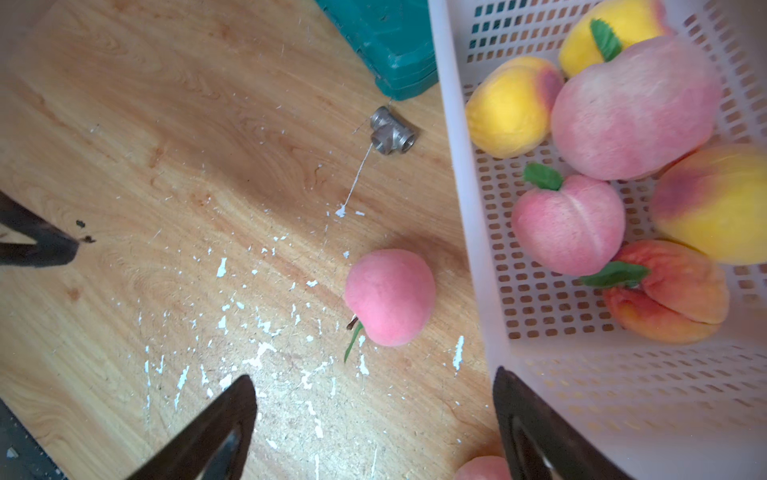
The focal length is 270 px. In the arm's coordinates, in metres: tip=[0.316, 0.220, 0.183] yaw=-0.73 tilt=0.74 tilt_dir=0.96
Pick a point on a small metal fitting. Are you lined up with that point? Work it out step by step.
Small metal fitting: pixel (392, 135)
Going straight down, the gripper lands at: (393, 348)
Gap right in the image ≈ -0.001 m
Gap up in the image ≈ 0.193 m
Image right, in the arm's axes = (cos(yaw), sin(yaw)) = (cos(-0.73), sin(-0.73)) = (0.745, -0.667)
Image up, in the arm's axes = (-sin(yaw), cos(yaw)) = (0.667, 0.745)
Move = gap right * image right + gap up * image up = -0.001 * (0.745, -0.667) + 0.193 * (0.667, 0.745) = (0.128, 0.144) m
Target = tip + move = (0.316, 0.220) + (0.128, 0.144) = (0.444, 0.364) m
Distance to move = sqrt(0.128^2 + 0.144^2) = 0.193 m
Lined up (within 0.02 m)? 0.193 >= 0.02, so no
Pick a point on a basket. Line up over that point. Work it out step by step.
Basket: pixel (667, 407)
Going straight down, the gripper lands at: (393, 348)
Gap right in the image ≈ 0.169 m
Gap up in the image ≈ -0.025 m
Image right, in the arm's axes = (cos(yaw), sin(yaw)) = (cos(-0.73), sin(-0.73)) = (0.745, -0.667)
Image up, in the arm's axes = (-sin(yaw), cos(yaw)) = (0.667, 0.745)
Move = gap right * image right + gap up * image up = 0.169 * (0.745, -0.667) + (-0.025) * (0.667, 0.745) = (0.109, -0.131) m
Target = tip + move = (0.316, 0.220) + (0.109, -0.131) = (0.425, 0.089) m
Distance to move = sqrt(0.109^2 + (-0.131)^2) = 0.170 m
Lined up to begin with (within 0.02 m)? 0.170 >= 0.02, so no
